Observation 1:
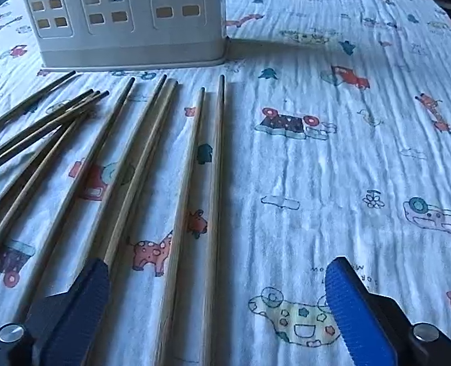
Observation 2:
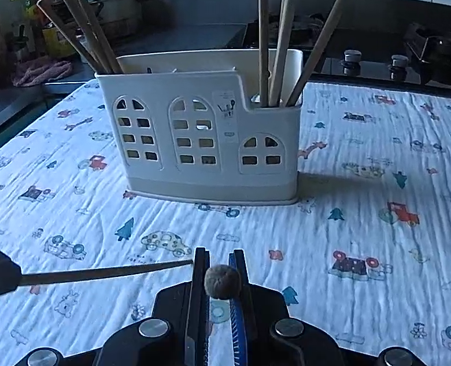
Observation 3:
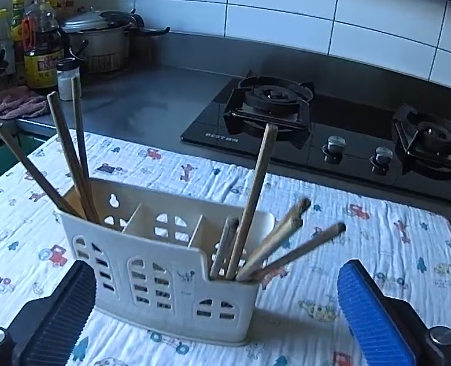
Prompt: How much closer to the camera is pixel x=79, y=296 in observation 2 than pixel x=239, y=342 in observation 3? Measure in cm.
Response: 6.9 cm

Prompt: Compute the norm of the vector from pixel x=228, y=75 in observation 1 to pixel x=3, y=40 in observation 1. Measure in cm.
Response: 34.7 cm

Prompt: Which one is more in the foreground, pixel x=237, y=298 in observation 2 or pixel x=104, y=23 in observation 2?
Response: pixel x=237, y=298 in observation 2

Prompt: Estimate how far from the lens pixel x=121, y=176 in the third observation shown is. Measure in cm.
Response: 59.1 cm

